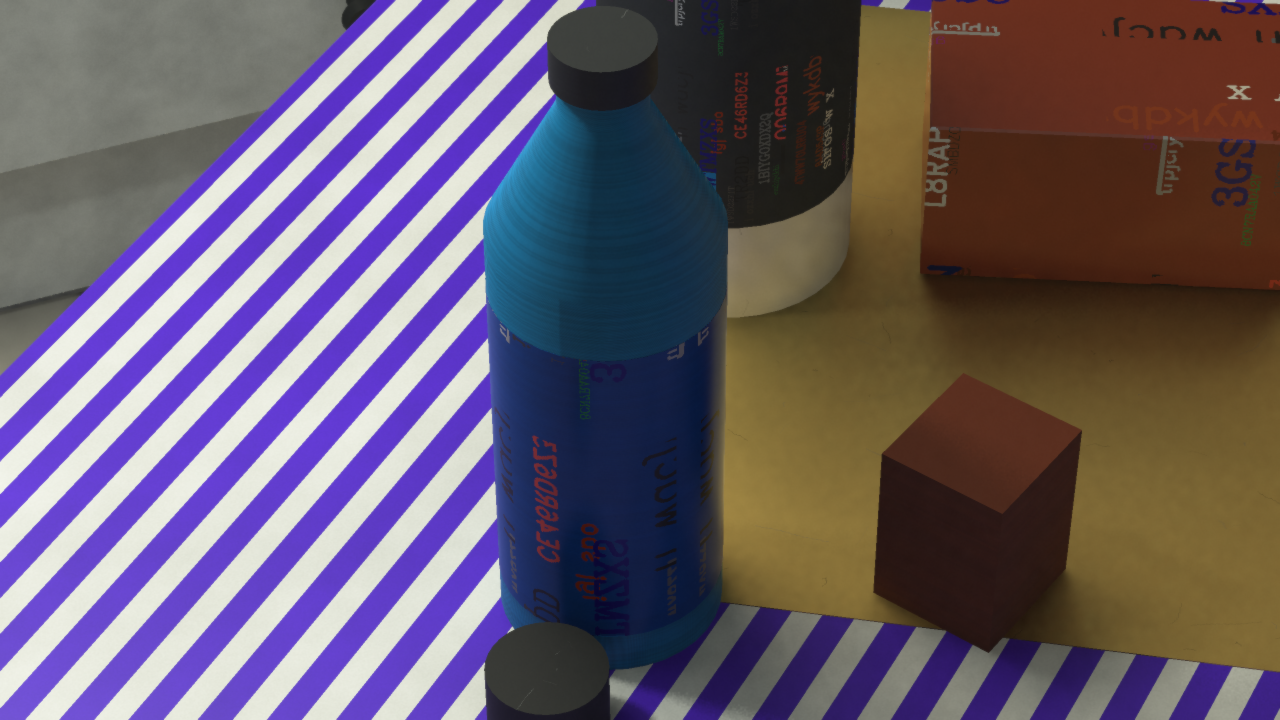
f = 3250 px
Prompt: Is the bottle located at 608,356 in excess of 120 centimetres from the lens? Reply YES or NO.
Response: NO.

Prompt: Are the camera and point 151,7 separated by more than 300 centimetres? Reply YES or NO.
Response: NO.

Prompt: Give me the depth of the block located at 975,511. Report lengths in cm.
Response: 96.6

